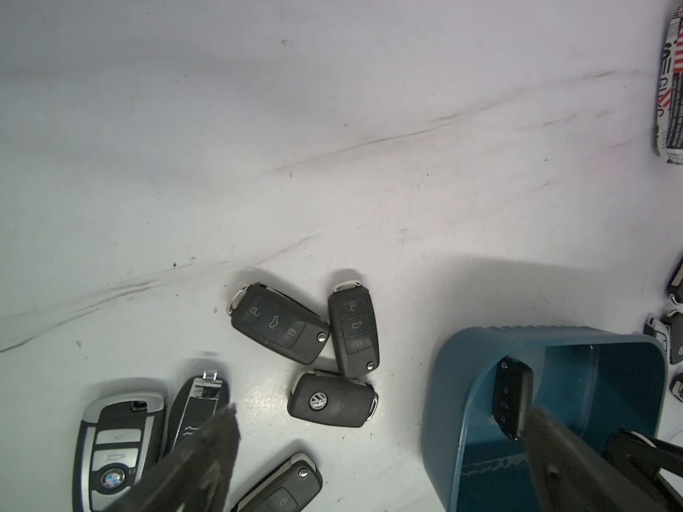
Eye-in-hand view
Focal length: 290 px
The camera is separated from the spot at pixel (639, 412) by 25.9 cm.
The worktop at pixel (349, 132) lies at roughly 21.0 cm from the camera.
From the lens, the spot at pixel (593, 223) is about 28.8 cm away.
The range from the camera to the spot at pixel (140, 397) is 18.8 cm.
